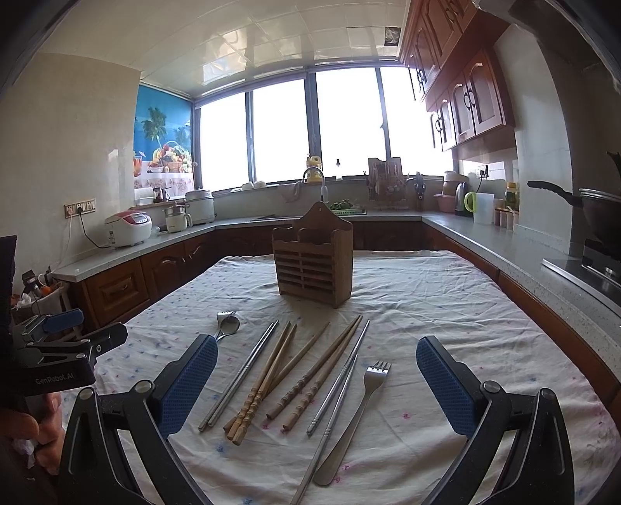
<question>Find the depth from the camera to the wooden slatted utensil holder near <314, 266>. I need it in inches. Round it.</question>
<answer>17 inches</answer>
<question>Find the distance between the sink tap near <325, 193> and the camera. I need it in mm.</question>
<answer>1822 millimetres</answer>
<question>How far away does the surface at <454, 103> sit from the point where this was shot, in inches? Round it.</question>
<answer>40 inches</answer>
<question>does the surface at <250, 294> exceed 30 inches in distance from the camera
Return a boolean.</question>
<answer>false</answer>
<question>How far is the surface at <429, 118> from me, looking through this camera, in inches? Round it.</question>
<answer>61 inches</answer>
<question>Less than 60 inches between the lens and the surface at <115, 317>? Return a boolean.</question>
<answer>true</answer>
